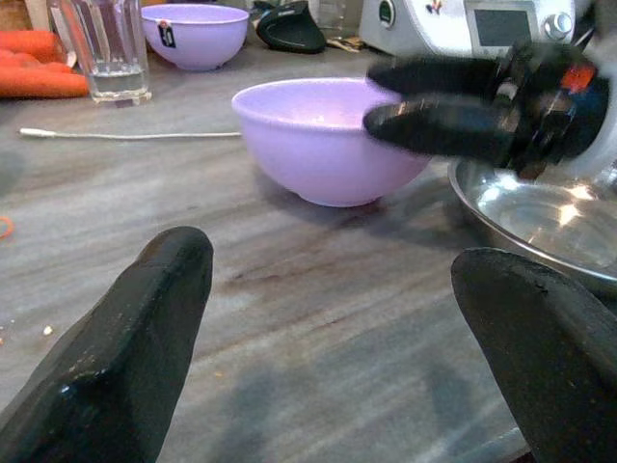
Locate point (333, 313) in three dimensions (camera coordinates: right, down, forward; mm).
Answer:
(10, 40, 186)

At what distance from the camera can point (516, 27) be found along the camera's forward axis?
0.53 metres

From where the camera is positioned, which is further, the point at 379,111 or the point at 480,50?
the point at 480,50

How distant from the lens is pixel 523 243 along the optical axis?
0.20 m

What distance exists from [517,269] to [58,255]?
219mm

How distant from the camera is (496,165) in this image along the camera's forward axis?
6.87 inches

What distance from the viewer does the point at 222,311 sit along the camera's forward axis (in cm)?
18.3

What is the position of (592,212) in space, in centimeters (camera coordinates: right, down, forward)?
(18.7, -1.2, 25.8)

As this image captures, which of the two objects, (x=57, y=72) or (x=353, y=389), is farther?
(x=57, y=72)

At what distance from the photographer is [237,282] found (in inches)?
7.83

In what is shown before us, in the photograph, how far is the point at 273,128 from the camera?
206 millimetres

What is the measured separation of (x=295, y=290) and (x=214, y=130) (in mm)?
209

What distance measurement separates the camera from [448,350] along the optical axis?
17.3 cm

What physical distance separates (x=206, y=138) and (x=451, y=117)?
0.749 ft

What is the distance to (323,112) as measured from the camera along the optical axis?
11.61 inches

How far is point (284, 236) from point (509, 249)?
0.403ft

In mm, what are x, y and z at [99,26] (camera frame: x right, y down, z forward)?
(-191, -183, 347)

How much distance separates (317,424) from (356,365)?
0.03 m

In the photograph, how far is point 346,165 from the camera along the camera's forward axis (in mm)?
207

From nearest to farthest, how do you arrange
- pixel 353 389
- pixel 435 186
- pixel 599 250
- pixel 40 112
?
pixel 353 389 → pixel 599 250 → pixel 435 186 → pixel 40 112

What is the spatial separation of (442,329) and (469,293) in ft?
0.30

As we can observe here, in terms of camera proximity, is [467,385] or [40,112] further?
[40,112]

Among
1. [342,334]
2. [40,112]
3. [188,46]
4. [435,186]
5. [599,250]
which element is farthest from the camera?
[188,46]
